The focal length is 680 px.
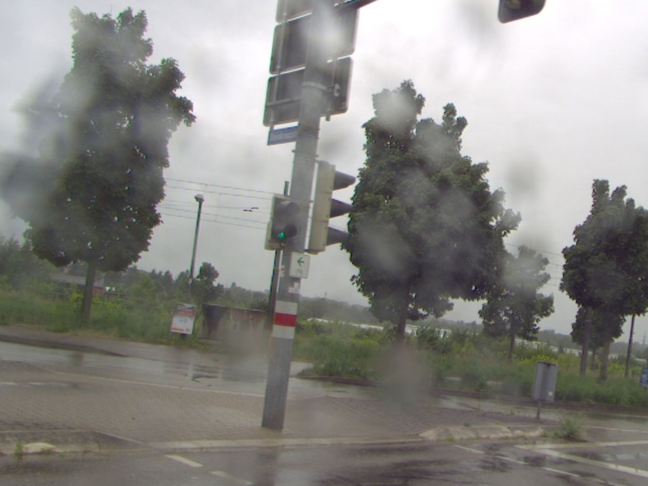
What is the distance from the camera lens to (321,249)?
912 centimetres

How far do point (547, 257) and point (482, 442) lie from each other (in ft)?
122

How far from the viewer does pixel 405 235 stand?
20994mm

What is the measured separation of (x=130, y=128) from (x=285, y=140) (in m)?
14.1

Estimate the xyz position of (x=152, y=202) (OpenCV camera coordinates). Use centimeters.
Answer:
(-532, -118, 2366)

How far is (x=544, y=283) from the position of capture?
44772 mm

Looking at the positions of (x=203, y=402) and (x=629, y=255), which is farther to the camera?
(x=629, y=255)

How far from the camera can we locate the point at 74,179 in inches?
852

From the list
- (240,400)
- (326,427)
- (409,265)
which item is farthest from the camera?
(409,265)

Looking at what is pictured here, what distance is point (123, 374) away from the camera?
1375cm

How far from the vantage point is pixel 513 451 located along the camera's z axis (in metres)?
9.22

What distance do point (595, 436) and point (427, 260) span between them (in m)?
9.78

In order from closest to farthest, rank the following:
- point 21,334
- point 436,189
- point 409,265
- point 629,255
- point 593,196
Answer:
1. point 21,334
2. point 436,189
3. point 409,265
4. point 629,255
5. point 593,196

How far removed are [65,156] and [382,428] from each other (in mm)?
15290

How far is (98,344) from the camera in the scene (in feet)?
62.2

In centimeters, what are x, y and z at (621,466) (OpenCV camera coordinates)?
(414, 300, 875)

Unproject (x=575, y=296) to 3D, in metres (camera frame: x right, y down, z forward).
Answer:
(10.98, 2.15, 28.35)

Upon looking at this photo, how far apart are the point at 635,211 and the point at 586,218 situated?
324 cm

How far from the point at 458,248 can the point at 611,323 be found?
35.4ft

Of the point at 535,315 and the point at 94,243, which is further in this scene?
the point at 535,315

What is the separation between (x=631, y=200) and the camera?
26.3 m

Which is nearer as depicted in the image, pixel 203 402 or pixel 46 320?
pixel 203 402

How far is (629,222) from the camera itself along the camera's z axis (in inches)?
1045
